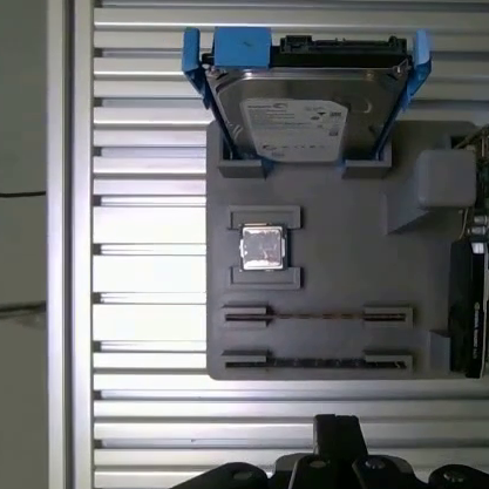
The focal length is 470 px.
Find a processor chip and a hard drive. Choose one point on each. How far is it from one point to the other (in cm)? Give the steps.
Processor chip: at (263, 249), depth ≈ 35.3 cm
Hard drive: at (298, 113), depth ≈ 26.3 cm
Difference in the image plane ≈ 7.5 cm
Depth difference = 35.3 - 26.3 = 9.0 cm
Distance = √(difference in the image plane² + depth difference²) = √(7.5² + 9.0²) = 11.7 cm
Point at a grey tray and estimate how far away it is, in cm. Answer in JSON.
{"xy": [422, 340], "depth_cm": 36.7}
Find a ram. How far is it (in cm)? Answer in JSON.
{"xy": [317, 316], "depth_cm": 36.5}
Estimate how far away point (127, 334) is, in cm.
37.3
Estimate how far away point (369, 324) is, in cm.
35.4
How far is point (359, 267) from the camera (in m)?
0.365
